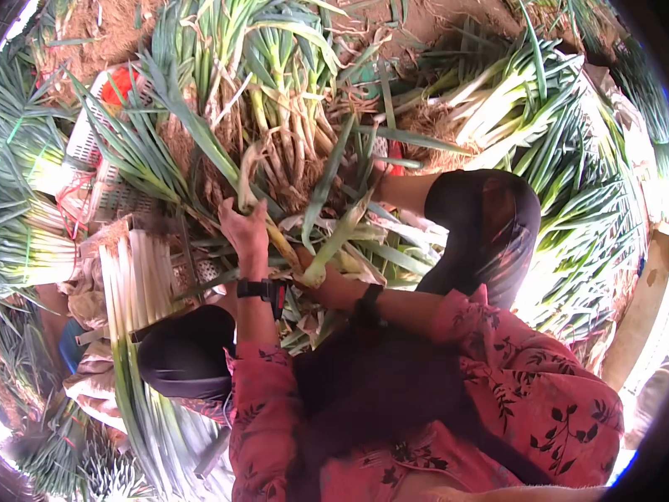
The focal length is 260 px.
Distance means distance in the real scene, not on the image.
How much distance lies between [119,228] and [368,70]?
2.995 feet

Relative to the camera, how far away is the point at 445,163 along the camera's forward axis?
1.944ft

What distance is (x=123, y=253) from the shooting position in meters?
0.520

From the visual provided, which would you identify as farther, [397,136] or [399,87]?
[399,87]

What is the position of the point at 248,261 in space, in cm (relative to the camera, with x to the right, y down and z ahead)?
(-13.0, 1.7, 37.3)

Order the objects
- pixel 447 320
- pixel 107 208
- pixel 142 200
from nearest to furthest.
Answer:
pixel 447 320 < pixel 107 208 < pixel 142 200

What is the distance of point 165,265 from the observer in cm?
56.3

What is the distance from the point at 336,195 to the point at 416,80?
54.3 cm

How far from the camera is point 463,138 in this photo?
1.904 feet

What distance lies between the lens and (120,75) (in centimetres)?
42.1

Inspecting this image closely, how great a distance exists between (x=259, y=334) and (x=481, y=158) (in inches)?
27.03

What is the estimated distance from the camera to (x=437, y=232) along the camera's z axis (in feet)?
2.197

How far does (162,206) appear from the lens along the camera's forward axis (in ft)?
2.519

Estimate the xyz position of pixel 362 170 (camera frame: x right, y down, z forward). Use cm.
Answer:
(7.7, -21.0, 65.0)

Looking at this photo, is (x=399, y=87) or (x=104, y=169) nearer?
(x=104, y=169)

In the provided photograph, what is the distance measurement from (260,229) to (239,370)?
0.221 meters

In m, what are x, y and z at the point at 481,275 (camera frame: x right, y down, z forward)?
(0.230, 0.039, 0.350)

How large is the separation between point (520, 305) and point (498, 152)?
461 millimetres

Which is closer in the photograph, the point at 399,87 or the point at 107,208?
the point at 107,208

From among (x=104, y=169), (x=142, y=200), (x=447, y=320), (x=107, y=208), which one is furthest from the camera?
(x=142, y=200)

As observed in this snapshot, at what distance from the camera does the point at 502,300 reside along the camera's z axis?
0.359 m

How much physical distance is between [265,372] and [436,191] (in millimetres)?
424

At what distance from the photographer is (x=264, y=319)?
35.8 cm
